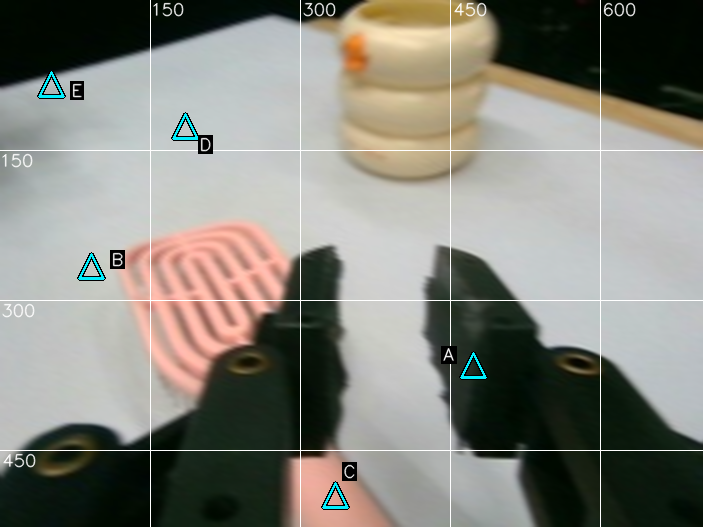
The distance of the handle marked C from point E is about twenty-one inches.
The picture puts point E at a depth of nineteen inches.
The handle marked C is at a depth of six inches.
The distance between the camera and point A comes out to three inches.
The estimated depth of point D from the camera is sixteen inches.
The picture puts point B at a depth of eleven inches.
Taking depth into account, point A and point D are sixteen inches apart.
